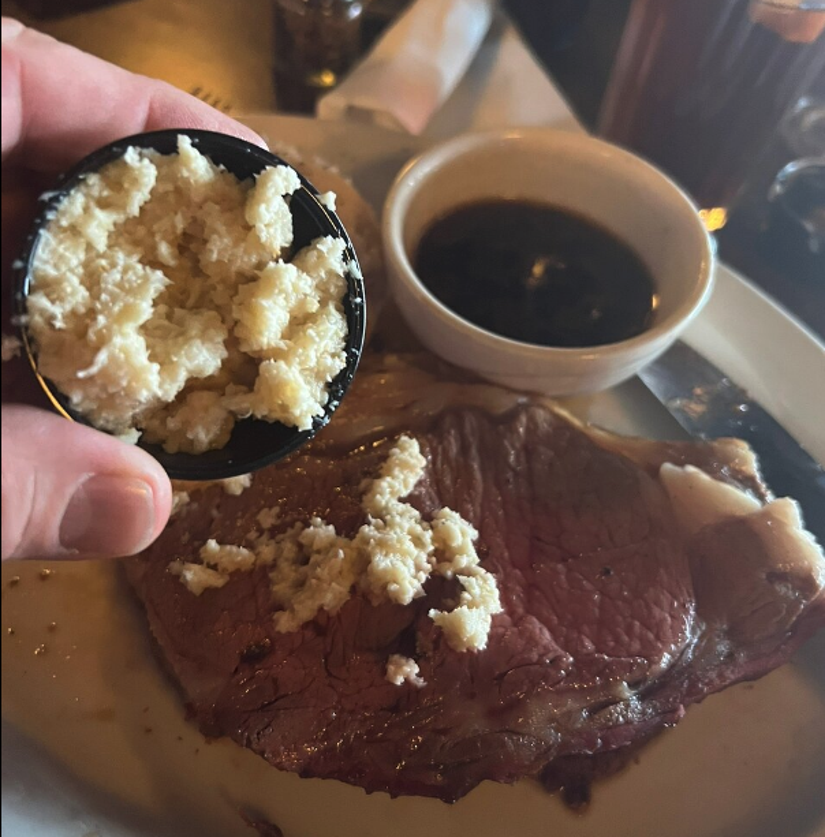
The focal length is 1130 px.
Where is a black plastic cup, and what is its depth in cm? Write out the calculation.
Position in the image: (306, 230)
Opposite edges: (145, 134), (279, 459)
Span in the image = √((279 - 145)² + (459 - 134)²) = 352 px
Real span ≈ 7.0 cm
Depth = focal length × real span / span in the image = 1130 × 7.0 / 352 = 22.5 cm
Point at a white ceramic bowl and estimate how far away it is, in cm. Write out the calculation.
Position in the image: (577, 191)
Opposite edges: (385, 216), (710, 279)
Span in the image = √((710 - 385)² + (279 - 216)²) = 331 px
Real span ≈ 9.0 cm
Depth = focal length × real span / span in the image = 1130 × 9.0 / 331 = 30.7 cm
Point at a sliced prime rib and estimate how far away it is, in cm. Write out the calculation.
Position in the image: (560, 567)
Opposite edges: (156, 638), (817, 556)
Span in the image = √((817 - 156)² + (638 - 556)²) = 666 px
Real span ≈ 15.8 cm
Depth = focal length × real span / span in the image = 1130 × 15.8 / 666 = 26.8 cm
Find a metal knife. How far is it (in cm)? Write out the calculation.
Position in the image: (738, 421)
Opposite edges: (659, 358), (824, 503)
Span in the image = √((824 - 659)² + (503 - 358)²) = 220 px
Real span ≈ 6.0 cm
Depth = focal length × real span / span in the image = 1130 × 6.0 / 220 = 30.8 cm
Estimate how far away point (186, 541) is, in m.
0.267
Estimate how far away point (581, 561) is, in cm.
27.3
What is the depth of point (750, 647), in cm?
26.9
